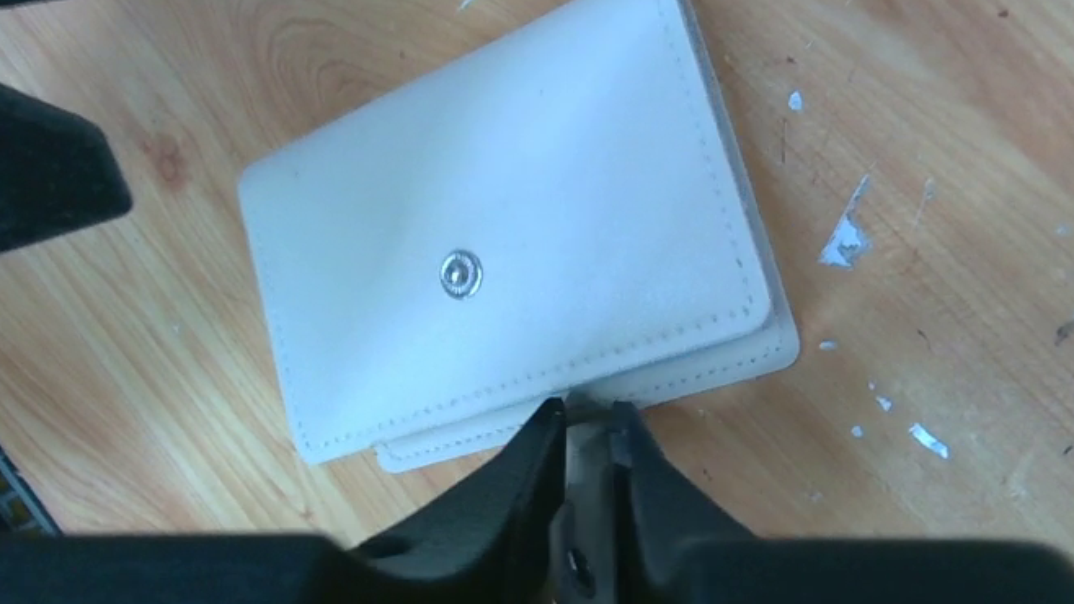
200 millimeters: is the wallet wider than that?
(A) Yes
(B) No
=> (B) No
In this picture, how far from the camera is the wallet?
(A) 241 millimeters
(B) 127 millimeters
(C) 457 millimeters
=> (B) 127 millimeters
